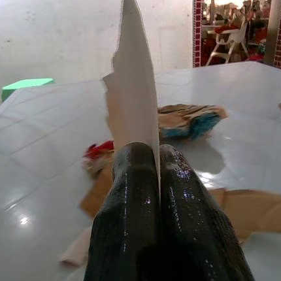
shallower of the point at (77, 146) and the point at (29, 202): The point at (29, 202)
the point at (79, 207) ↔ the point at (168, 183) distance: 21.7 centimeters
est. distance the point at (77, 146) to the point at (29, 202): 13.4 centimeters
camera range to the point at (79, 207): 27.0 centimeters
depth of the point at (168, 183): 7.2 centimeters
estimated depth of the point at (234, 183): 28.9 centimeters
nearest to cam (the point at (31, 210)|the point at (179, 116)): The point at (31, 210)
